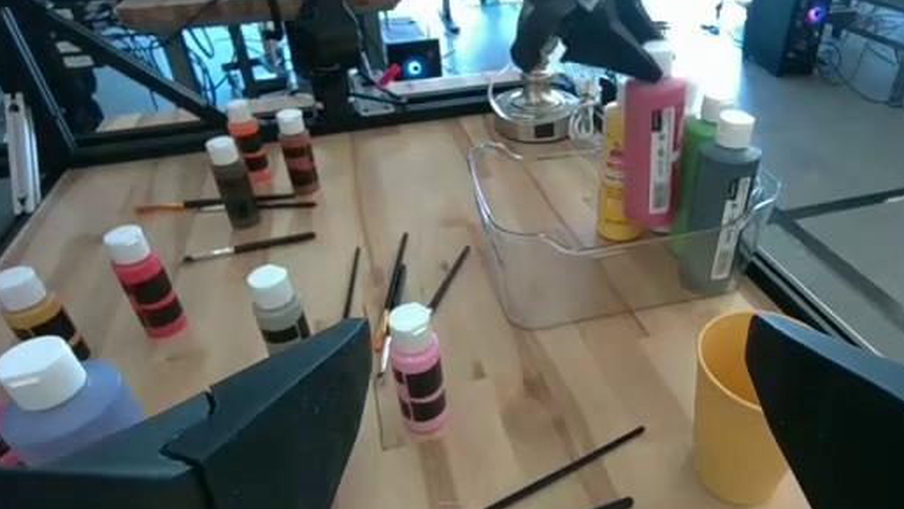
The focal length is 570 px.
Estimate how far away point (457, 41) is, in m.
3.709
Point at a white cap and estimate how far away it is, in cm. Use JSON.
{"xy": [37, 369], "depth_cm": 24.7}
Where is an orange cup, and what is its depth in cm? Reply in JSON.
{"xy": [739, 460], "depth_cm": 33.4}
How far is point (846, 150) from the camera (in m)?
2.619
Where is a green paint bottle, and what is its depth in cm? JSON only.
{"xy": [701, 127], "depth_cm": 49.5}
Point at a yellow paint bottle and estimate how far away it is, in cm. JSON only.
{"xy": [618, 229], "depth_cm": 58.1}
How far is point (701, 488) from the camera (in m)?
0.372
